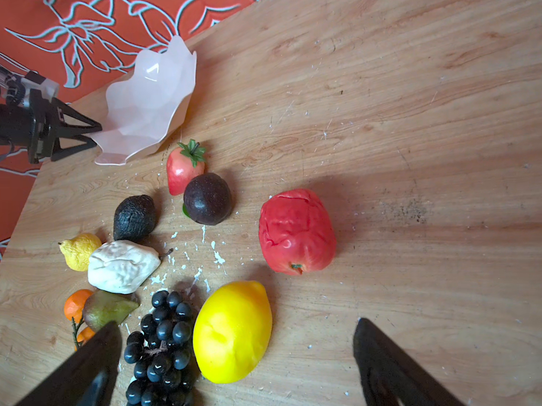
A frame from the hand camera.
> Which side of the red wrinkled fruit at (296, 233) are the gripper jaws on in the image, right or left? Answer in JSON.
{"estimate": "left"}
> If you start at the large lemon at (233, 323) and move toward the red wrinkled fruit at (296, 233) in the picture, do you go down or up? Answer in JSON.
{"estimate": "up"}
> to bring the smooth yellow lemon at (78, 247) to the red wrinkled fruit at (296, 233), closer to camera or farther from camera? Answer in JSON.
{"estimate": "closer"}
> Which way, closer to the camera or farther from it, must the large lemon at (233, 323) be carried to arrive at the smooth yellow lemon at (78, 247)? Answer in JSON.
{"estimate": "farther"}
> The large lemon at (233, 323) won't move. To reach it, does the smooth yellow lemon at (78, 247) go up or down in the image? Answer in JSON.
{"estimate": "down"}
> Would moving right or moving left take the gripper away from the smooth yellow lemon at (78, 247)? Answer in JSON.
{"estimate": "right"}
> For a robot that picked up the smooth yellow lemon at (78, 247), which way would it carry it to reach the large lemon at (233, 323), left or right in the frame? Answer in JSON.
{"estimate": "right"}
